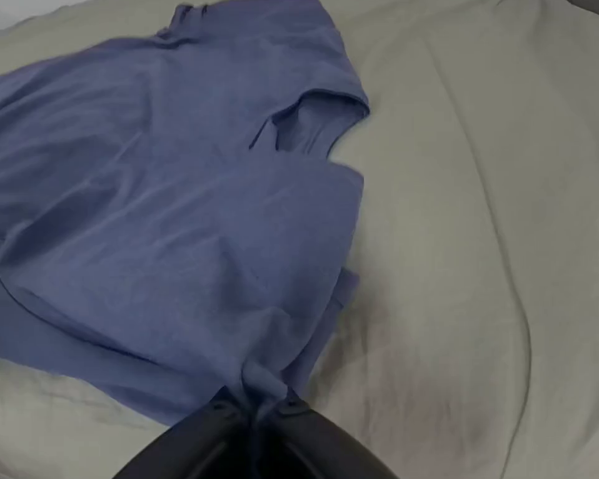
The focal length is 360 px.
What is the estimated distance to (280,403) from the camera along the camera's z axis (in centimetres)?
9.4

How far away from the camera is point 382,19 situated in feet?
1.48

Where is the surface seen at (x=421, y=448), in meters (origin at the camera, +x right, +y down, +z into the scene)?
(0.065, 0.105, 0.156)

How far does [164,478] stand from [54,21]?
960mm

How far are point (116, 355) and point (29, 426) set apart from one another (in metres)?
0.08

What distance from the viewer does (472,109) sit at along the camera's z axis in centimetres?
31.4

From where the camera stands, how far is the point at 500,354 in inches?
6.99

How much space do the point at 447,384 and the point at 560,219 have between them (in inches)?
6.61

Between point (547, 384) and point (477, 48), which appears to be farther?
point (477, 48)

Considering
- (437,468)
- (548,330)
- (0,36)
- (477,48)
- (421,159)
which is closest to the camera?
(437,468)

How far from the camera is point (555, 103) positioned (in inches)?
12.97

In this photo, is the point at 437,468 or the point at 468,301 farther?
the point at 468,301

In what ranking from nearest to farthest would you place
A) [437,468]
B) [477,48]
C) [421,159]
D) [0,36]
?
1. [437,468]
2. [421,159]
3. [477,48]
4. [0,36]

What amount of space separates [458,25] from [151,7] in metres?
0.55

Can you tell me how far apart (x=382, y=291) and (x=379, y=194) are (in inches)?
2.96

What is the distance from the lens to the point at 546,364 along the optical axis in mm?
172

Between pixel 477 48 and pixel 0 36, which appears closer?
pixel 477 48

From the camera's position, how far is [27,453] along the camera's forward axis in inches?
5.40

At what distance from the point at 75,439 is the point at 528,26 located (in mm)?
781

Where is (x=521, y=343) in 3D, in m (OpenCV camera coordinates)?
(0.133, 0.061, 0.180)

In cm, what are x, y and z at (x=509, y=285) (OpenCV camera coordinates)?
(13.4, 2.9, 20.3)

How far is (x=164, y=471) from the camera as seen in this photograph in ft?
0.20

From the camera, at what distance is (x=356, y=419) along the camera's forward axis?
0.17 meters
